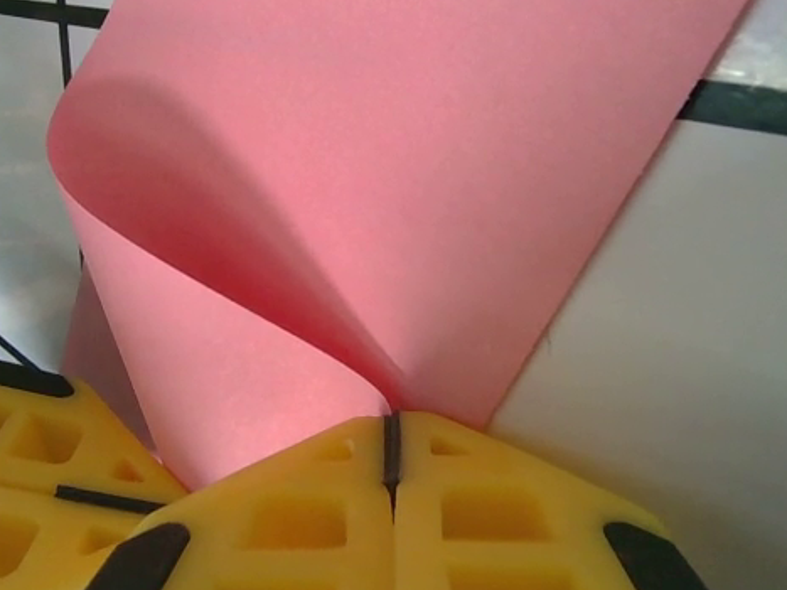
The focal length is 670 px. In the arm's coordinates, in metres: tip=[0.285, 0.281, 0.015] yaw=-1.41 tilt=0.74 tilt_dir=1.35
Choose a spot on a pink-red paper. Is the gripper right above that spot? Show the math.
Pink-red paper: pixel (410, 32)
Spot straight below the gripper: (418, 436)
Offset right in the picture ≈ 0.001 m
Offset up in the picture ≈ 0.058 m
Picture right, in the arm's axes = (cos(yaw), sin(yaw)) = (cos(-1.41), sin(-1.41)) = (0.160, -0.987)
Picture up, in the arm's axes = (-sin(yaw), cos(yaw)) = (0.987, 0.160)
Move = offset right × picture right + offset up × picture up = 0.001 × (0.160, -0.987) + 0.058 × (0.987, 0.160) = (0.057, 0.008) m
Target = tip + move = (0.285, 0.281) + (0.057, 0.008) = (0.342, 0.289) m
Distance to move = √(0.057² + 0.008²) = 0.058 m
Lined up (within 0.02 m)? 0.058 ≥ 0.02, so no
